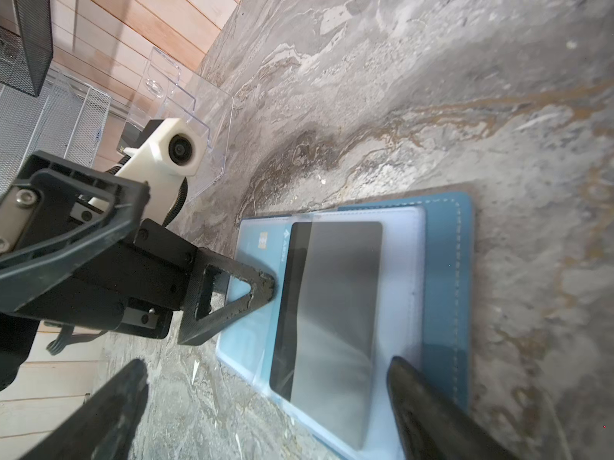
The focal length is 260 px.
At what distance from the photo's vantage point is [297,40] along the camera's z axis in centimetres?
22.7

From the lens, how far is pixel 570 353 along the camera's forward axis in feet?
0.271

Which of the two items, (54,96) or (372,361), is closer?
(372,361)

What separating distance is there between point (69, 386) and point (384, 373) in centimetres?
84.5

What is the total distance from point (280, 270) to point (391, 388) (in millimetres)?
77

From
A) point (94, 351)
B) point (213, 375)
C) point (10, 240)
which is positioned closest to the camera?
point (10, 240)

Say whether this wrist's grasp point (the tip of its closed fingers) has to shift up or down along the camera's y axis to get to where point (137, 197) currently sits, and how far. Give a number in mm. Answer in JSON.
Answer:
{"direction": "up", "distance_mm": 59}

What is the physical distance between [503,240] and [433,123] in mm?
55

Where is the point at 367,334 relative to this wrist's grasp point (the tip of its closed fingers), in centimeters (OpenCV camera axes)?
(4.0, -1.0, 1.3)

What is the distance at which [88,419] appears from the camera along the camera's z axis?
0.190 feet

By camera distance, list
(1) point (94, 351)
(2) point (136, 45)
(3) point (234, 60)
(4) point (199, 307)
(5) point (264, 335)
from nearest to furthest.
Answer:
(5) point (264, 335)
(4) point (199, 307)
(3) point (234, 60)
(2) point (136, 45)
(1) point (94, 351)

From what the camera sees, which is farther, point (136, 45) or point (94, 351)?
point (94, 351)

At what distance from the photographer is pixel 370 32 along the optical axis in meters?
0.166

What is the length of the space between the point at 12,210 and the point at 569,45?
214mm

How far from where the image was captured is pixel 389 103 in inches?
5.62

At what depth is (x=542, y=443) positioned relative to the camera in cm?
8.2

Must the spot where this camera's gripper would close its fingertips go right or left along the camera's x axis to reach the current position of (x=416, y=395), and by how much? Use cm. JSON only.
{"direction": "right", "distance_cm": 4.9}

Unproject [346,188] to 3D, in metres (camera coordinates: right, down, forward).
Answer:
(0.020, -0.022, 0.150)

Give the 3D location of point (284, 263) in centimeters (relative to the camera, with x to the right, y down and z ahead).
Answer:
(-1.4, 1.8, 15.1)

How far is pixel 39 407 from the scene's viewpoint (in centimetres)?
52.4

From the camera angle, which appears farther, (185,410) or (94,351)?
(94,351)

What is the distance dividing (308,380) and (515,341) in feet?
0.254

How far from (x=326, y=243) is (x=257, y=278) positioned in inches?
1.95

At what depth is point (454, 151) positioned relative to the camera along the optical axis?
0.115m

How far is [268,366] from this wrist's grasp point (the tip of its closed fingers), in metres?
0.053

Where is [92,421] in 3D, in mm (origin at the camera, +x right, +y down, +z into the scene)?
(-54, 46, 58)

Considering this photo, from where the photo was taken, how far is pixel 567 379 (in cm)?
8.2
